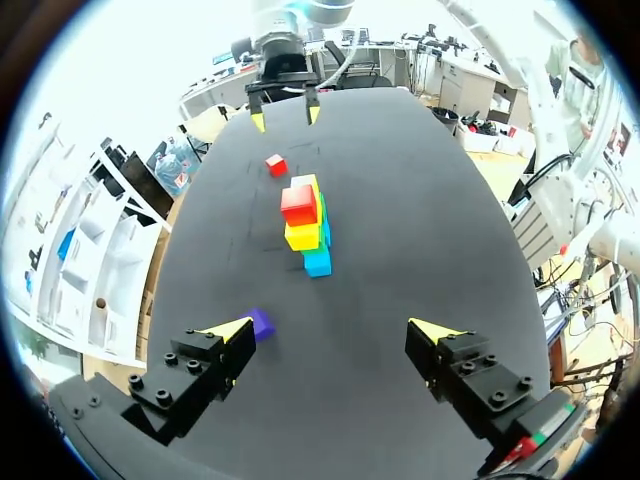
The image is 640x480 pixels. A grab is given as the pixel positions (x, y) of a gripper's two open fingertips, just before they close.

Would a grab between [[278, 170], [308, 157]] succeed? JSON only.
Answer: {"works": false, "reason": "finger_hits_object"}

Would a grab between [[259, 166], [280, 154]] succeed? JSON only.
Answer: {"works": false, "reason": "misses"}

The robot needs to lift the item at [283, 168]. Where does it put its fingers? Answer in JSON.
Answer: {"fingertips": [[265, 174], [288, 162]]}

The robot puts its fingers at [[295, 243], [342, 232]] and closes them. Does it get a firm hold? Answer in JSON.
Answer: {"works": false, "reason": "slips"}

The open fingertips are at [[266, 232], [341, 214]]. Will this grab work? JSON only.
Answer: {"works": true}

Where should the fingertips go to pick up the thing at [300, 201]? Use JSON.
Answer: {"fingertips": [[277, 228], [329, 219]]}

